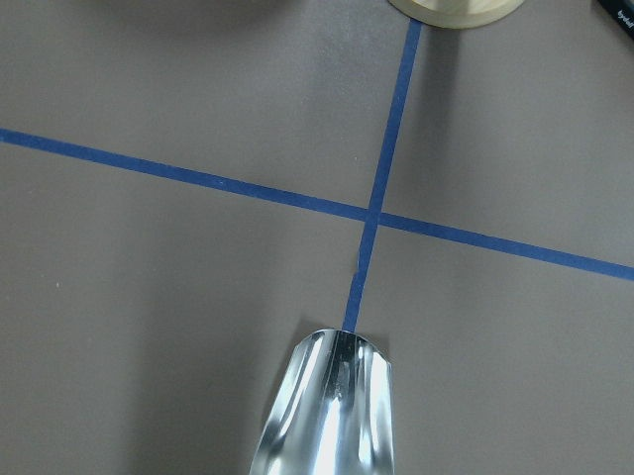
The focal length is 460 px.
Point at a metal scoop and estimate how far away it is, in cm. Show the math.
Position in the image: (329, 425)
Endpoints: (274, 402), (390, 402)
Apparent span = 390 - 274 = 116 px
Physical span ≈ 8.3 cm
Distance = focal length × physical span / apparent span = 460 × 8.3 / 116 = 32.9 cm
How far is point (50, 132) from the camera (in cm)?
34.5
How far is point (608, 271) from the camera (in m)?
0.35
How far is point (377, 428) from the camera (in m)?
0.32
